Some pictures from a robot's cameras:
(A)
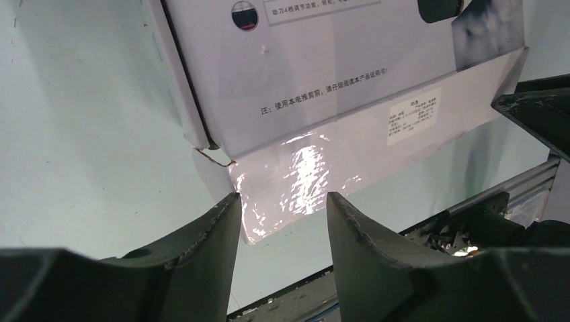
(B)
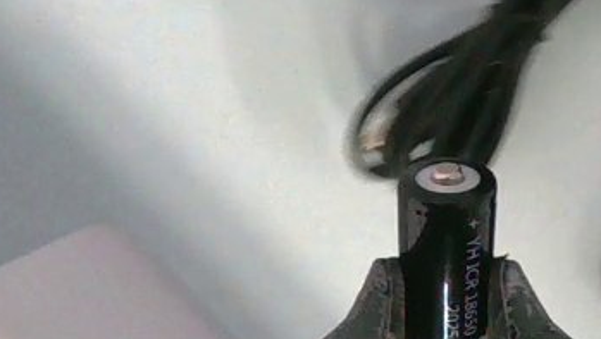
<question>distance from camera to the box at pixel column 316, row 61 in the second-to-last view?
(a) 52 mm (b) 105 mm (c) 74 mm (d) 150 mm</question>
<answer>d</answer>
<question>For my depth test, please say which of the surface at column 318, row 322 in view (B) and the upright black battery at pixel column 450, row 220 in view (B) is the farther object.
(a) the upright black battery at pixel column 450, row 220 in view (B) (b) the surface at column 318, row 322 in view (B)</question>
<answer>b</answer>
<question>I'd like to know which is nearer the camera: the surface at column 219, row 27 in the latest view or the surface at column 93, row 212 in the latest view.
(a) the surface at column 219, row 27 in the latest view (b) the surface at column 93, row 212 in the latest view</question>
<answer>a</answer>
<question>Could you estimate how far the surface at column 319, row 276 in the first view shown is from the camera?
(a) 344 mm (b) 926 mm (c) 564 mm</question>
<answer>a</answer>
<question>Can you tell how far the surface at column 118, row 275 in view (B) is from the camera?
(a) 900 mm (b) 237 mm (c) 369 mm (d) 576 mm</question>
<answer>b</answer>
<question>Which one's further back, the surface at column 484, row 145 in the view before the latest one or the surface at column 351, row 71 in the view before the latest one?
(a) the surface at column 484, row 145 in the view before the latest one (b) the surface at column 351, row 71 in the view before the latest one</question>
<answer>a</answer>
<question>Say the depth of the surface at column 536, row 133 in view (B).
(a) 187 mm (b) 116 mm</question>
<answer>a</answer>
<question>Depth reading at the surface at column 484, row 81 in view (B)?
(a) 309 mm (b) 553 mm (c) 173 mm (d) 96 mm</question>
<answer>c</answer>
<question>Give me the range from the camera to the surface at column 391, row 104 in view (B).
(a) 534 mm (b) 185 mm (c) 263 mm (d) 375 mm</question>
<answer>b</answer>
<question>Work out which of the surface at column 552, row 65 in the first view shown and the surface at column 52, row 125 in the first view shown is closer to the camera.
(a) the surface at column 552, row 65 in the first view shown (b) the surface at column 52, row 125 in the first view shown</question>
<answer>b</answer>
